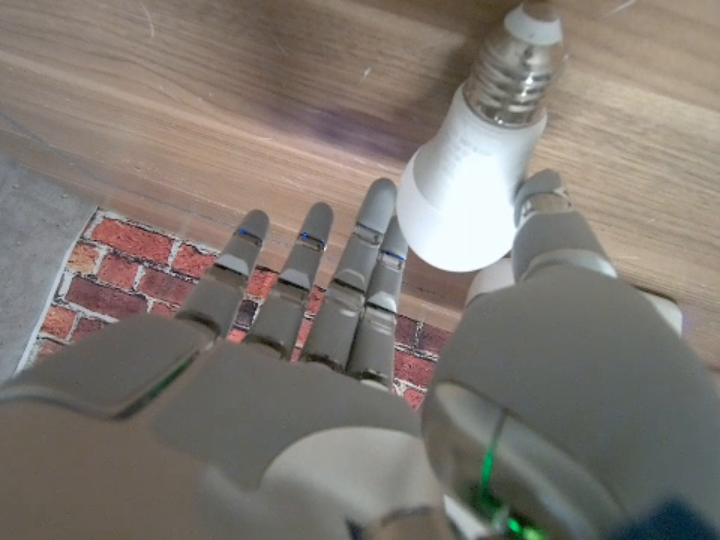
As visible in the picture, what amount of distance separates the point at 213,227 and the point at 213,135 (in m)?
0.325

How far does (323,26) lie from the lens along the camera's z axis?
0.135 m

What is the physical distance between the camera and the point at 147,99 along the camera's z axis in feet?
0.781

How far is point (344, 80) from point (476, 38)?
0.062 meters

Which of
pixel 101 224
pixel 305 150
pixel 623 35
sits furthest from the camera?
pixel 101 224

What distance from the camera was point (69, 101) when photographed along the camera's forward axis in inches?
11.27

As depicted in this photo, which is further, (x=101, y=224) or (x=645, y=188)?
(x=101, y=224)

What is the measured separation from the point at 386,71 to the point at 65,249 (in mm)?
904

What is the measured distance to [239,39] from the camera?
0.158m

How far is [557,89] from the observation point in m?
0.124

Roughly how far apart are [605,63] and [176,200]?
1.601ft

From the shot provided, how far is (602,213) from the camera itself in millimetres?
179

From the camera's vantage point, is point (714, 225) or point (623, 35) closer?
point (623, 35)

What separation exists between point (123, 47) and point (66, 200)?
72.4 centimetres

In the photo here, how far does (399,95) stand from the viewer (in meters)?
0.154

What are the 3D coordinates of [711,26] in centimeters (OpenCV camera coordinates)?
(9.6, -6.1, 9.2)

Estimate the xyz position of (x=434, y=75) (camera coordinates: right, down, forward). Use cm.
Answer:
(3.0, -7.3, 13.8)

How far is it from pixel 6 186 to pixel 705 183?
915 mm

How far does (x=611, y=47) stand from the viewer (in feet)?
0.346

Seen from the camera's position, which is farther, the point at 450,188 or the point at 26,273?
the point at 26,273

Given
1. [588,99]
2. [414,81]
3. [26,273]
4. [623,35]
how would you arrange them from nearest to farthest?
[623,35] → [588,99] → [414,81] → [26,273]

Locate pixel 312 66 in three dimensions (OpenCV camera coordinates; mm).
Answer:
(-22, -86, 156)

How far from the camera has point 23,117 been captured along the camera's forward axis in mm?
370
